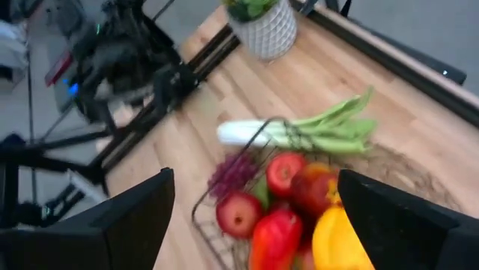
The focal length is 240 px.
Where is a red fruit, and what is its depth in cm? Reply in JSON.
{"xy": [288, 162], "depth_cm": 40.8}
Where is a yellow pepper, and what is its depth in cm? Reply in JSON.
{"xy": [340, 254], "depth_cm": 26.0}
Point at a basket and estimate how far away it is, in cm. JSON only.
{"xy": [383, 164], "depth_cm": 42.2}
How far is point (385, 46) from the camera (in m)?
0.467
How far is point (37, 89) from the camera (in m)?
3.490
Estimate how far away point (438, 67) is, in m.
0.427
